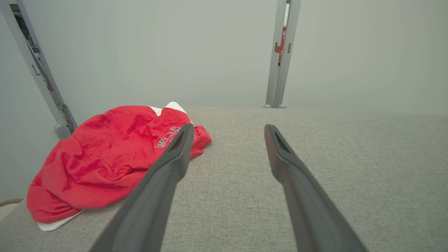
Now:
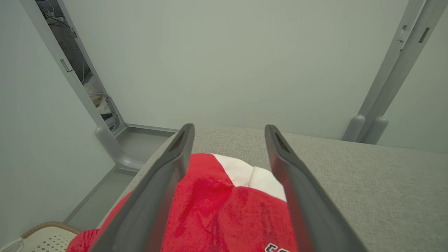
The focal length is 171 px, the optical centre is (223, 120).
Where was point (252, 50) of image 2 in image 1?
[186, 62]
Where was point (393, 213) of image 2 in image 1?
[244, 123]
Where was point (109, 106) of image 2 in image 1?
[65, 115]
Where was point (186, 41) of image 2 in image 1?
[137, 56]
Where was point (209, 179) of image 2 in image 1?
[145, 115]
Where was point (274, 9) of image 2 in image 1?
[197, 35]
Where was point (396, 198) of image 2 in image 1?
[248, 119]
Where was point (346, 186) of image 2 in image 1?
[224, 117]
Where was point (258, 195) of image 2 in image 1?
[168, 110]
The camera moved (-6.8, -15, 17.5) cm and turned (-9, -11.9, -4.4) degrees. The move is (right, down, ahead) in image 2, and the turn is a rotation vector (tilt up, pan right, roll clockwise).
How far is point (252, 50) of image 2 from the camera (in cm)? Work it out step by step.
In image 1: (186, 62)
Lens distortion: small
Corrected for the turn = (186, 62) rotated by (9, 11.9, 4.4) degrees = (227, 30)
Shift in x = 227 - 252 = -25 px
Pixels from centre = 227 - 223 = 4 px
Depth = (focal length * move right - pixels from centre * move ahead) / shift = (171 * (-6.8) - 4 * 17.5) / (-25) = (-1162.8 - 70) / (-25) = -1232.8 / (-25) = 49.3 cm
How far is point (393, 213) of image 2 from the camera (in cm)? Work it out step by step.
In image 1: (244, 123)
Lens distortion: too large to triangulate
Estimated depth ≈ 18.1 cm
